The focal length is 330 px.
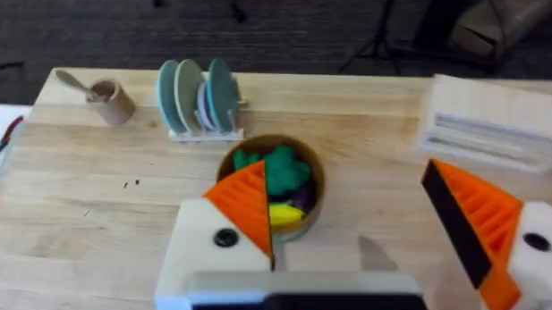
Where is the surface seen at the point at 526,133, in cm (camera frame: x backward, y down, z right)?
(-47.2, -3.1, 35.7)

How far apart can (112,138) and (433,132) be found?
21.15 inches

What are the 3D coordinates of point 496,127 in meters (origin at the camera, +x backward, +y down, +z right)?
(-0.480, -0.040, 0.321)

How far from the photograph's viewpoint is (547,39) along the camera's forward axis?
5.771ft

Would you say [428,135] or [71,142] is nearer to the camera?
[428,135]

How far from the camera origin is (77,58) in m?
1.921

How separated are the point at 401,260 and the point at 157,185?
1.257 feet

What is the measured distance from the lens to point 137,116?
58.9cm

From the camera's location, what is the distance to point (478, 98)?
19.68 inches

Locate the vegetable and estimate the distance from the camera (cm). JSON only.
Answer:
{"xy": [285, 169], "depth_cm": 41.0}

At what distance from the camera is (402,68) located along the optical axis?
67.00 inches

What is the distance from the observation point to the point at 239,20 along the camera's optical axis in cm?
196.4

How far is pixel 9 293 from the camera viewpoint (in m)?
0.456

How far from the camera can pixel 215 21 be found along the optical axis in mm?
1983

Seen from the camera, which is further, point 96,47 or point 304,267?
point 96,47

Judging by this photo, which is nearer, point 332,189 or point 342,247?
point 342,247

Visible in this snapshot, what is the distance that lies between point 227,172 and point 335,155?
0.611 ft

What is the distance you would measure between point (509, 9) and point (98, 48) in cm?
229.0
